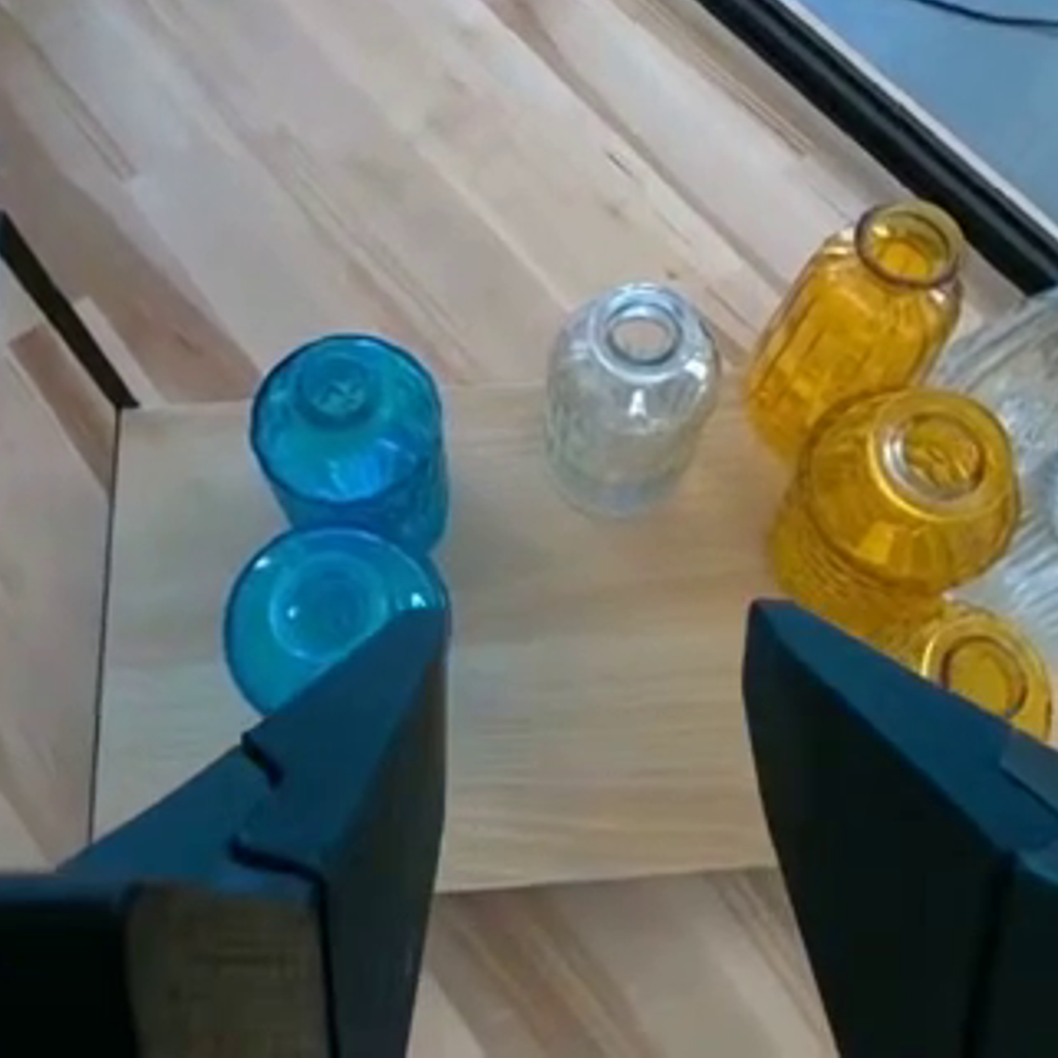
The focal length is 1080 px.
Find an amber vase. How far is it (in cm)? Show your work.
Location: (898, 512)
Endpoints: (816, 429), (965, 578)
Apparent size = √((965 - 816)² + (578 - 429)²) = 211 px
Real size ≈ 6.6 cm
Distance from the camera = focal length · real size / apparent size = 1080 · 6.6 / 211 = 33.8 cm
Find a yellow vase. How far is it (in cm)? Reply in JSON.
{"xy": [861, 321], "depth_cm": 36.4}
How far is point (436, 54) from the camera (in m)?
0.580
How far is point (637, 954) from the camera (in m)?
0.407
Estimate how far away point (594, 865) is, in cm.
37.7
